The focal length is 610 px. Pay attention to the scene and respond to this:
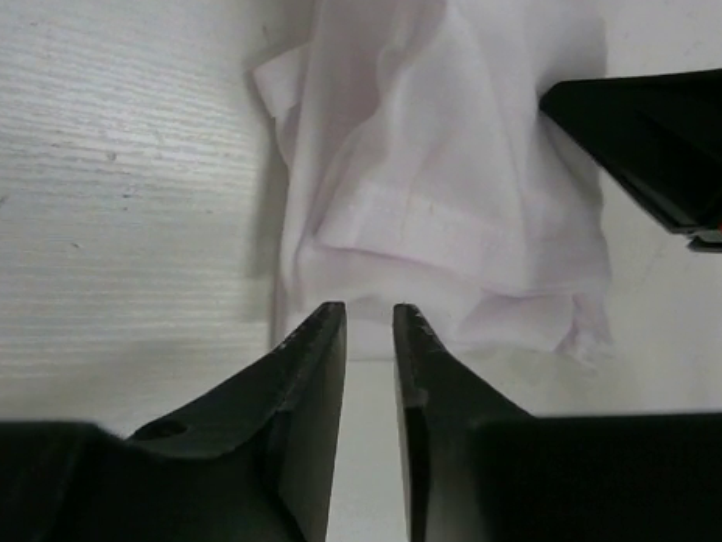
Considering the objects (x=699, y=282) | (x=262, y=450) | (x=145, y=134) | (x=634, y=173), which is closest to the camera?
(x=262, y=450)

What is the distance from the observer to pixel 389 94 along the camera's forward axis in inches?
6.86

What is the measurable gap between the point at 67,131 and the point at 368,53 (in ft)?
0.30

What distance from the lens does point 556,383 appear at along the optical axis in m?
0.31

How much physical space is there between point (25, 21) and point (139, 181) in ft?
0.15

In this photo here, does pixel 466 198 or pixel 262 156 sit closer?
pixel 262 156

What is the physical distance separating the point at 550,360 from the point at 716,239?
0.10 meters

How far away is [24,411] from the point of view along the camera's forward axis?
0.15 metres

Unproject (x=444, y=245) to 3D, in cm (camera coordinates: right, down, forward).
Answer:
(3.0, -0.9, 21.6)

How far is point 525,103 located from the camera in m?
0.24

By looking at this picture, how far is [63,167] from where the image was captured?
153 mm

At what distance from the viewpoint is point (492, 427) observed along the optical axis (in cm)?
3.4

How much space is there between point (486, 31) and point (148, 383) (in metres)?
0.16

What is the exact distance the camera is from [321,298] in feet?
0.66

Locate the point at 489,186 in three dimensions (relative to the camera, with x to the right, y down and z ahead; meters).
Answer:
(0.046, -0.031, 0.216)

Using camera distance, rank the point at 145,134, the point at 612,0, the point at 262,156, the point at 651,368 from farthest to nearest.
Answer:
1. the point at 651,368
2. the point at 612,0
3. the point at 262,156
4. the point at 145,134

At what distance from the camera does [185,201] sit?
17.4 cm

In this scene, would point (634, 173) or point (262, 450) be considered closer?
point (262, 450)

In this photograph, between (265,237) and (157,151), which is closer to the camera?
(157,151)

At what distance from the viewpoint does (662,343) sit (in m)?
0.40

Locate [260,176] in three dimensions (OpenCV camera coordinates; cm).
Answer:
(-3.1, -2.9, 19.0)

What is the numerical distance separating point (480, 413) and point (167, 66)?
13.6 centimetres

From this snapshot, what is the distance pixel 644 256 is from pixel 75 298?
33.5cm
